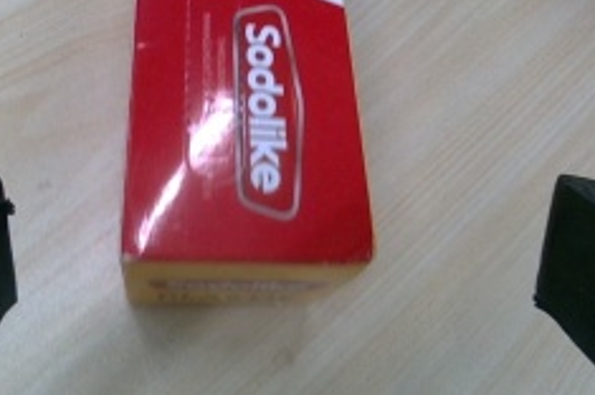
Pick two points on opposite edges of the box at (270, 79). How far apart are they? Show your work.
Physical size: about 5.3 cm
Endpoints: (132, 79), (353, 79)
Apparent size = 353 - 132 = 221 px
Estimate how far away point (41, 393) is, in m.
0.142
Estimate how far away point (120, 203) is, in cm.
16.4
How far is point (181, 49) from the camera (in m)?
0.132
